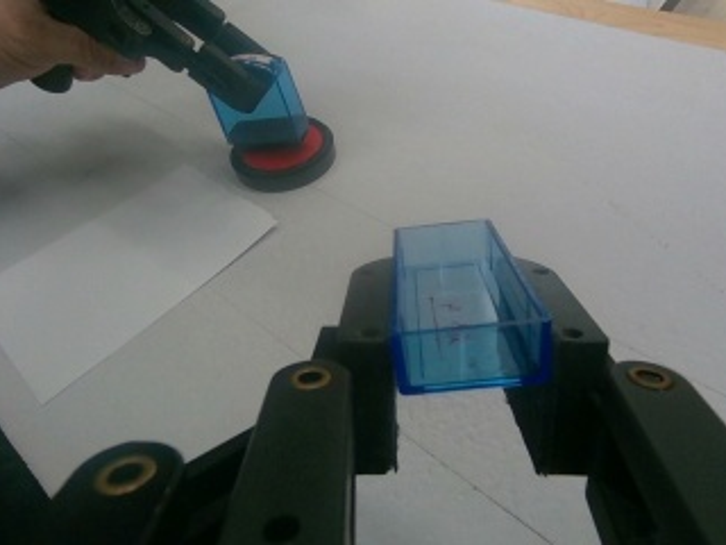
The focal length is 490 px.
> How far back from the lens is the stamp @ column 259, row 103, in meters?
Somewhere near 0.296 m.
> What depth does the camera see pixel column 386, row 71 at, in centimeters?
It's 40.4 cm away.
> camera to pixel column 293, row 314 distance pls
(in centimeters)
It's about 25.3 cm away.
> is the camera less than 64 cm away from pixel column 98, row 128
yes
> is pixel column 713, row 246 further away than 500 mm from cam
no
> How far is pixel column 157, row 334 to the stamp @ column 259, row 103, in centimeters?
approx 14.3 cm
